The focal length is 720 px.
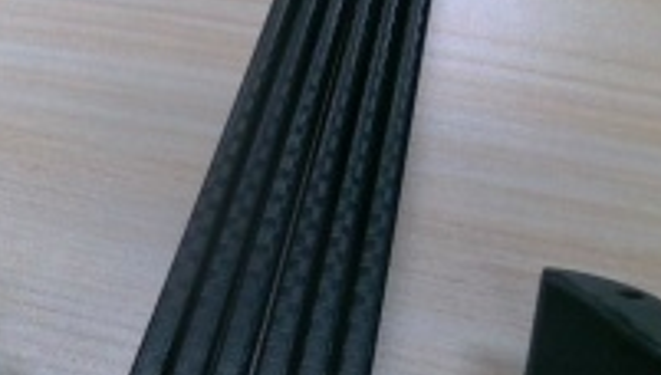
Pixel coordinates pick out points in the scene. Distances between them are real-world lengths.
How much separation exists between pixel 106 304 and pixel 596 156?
9.0 cm

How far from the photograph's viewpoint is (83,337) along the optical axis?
0.337 feet

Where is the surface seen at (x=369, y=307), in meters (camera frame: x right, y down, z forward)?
(0.006, 0.018, 0.111)

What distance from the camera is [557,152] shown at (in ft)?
0.454

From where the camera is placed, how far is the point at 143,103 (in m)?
0.131

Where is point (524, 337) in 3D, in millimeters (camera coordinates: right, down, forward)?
(29, 23, 116)

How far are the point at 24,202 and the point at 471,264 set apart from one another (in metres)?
0.075

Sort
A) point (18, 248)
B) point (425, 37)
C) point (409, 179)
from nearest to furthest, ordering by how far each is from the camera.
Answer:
1. point (18, 248)
2. point (409, 179)
3. point (425, 37)

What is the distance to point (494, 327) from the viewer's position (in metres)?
0.116

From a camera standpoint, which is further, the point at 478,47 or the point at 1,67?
the point at 478,47

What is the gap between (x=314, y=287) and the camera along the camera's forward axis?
112 millimetres

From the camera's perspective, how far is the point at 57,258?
11.0cm

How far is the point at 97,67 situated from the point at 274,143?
0.126ft

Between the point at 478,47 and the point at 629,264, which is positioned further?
the point at 478,47

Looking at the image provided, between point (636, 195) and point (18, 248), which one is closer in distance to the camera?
point (18, 248)

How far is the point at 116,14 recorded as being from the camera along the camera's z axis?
0.467 ft

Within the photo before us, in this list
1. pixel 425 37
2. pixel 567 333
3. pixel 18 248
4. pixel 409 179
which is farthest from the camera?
pixel 425 37

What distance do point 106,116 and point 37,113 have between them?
1.3cm

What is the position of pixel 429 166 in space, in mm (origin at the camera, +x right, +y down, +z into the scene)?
(16, -3, 132)

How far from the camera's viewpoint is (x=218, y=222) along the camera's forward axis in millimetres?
116

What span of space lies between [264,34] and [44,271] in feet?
0.209

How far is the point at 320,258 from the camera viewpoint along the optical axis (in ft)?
0.377

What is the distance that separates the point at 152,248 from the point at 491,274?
0.180 ft
